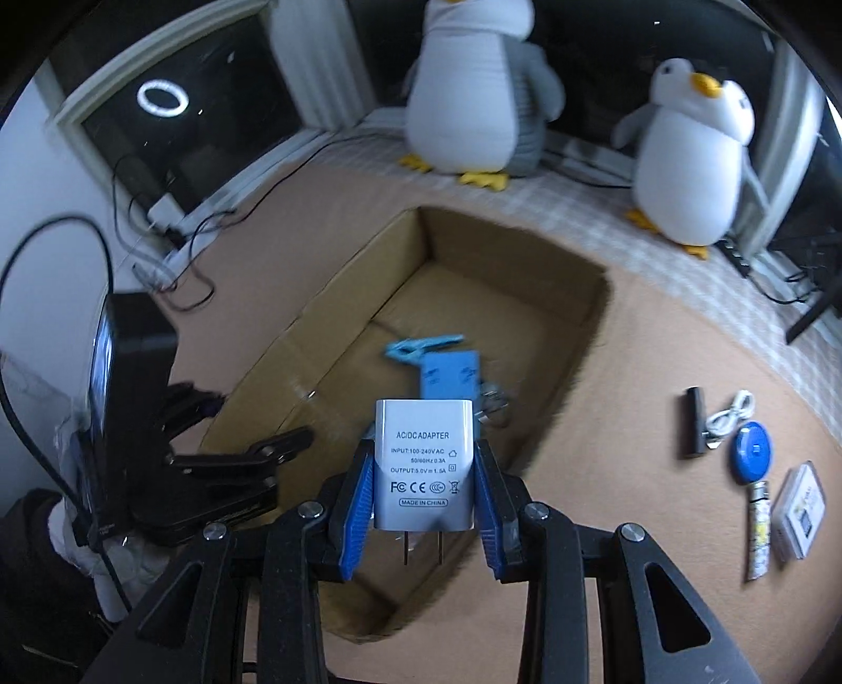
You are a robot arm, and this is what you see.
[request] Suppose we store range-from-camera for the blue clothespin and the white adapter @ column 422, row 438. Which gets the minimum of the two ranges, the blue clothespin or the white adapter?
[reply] the white adapter
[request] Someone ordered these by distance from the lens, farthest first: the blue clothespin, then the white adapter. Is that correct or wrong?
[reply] correct
